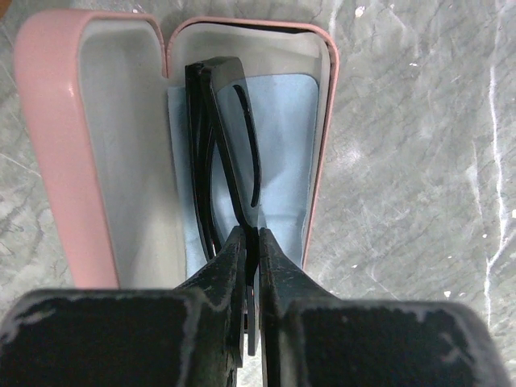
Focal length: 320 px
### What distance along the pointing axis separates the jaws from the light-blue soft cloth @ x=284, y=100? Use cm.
around 4.8 cm

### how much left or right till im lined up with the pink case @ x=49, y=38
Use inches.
1.6 in to the left

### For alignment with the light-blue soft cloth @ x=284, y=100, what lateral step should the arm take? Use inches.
0.4 in to the right

